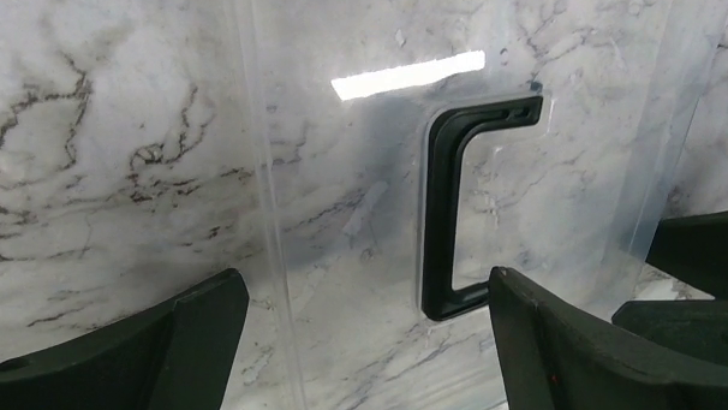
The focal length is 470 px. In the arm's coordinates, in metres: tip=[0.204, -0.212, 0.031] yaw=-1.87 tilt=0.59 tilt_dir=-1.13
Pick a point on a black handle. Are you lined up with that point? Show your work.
Black handle: pixel (458, 125)
Where the gripper would land: (343, 249)
Error right in the picture ≈ 0.042 m
Error up in the picture ≈ 0.039 m
Picture right, in the arm's axes = (cos(yaw), sin(yaw)) = (cos(-1.87), sin(-1.87)) = (-0.295, -0.956)
Picture up, in the arm's axes = (-sin(yaw), cos(yaw)) = (0.956, -0.295)
Move = error right · picture right + error up · picture up = 0.042 · (-0.295, -0.956) + 0.039 · (0.956, -0.295) = (0.025, -0.052) m
Target = tip + move = (0.204, -0.212) + (0.025, -0.052) = (0.229, -0.264) m
Distance to move = √(0.025² + (-0.052)²) = 0.058 m
Lined up (within 0.02 m)? 0.058 ≥ 0.02, so no
